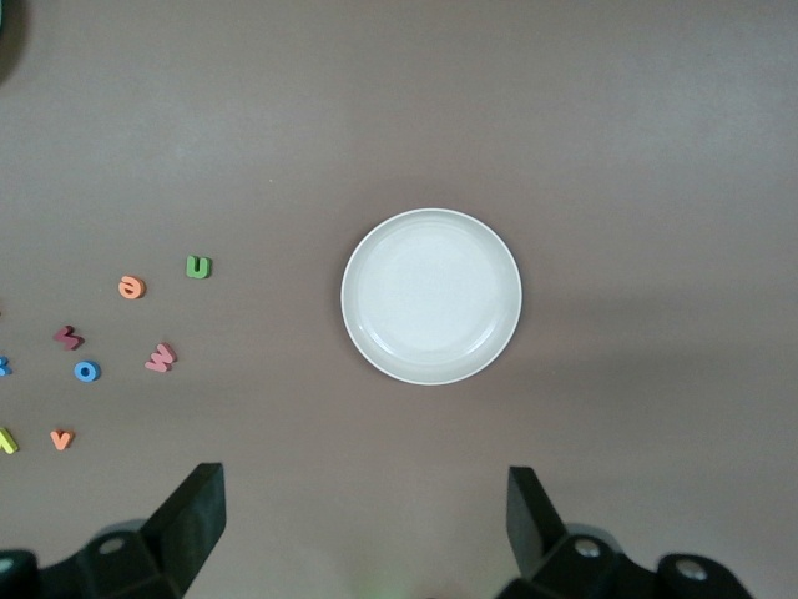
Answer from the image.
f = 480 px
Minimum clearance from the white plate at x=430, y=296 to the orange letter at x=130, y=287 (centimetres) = 23
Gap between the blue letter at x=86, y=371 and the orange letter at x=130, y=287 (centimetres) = 9
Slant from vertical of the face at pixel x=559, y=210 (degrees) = 90
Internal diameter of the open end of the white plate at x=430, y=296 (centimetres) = 19
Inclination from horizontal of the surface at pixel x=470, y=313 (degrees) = 2
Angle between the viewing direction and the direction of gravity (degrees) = 12
